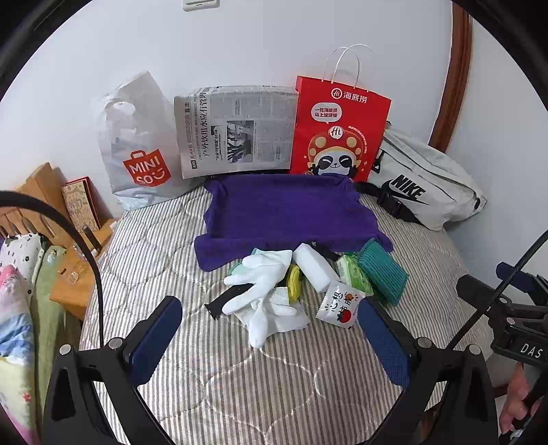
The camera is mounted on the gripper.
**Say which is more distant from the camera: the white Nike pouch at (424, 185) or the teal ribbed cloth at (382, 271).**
That's the white Nike pouch.

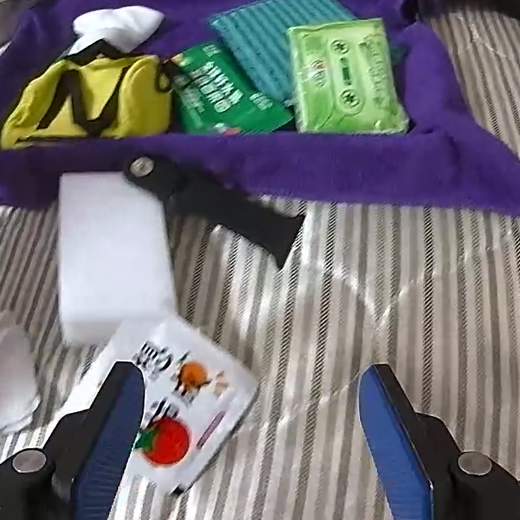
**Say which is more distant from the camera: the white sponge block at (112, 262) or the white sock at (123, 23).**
That's the white sock.

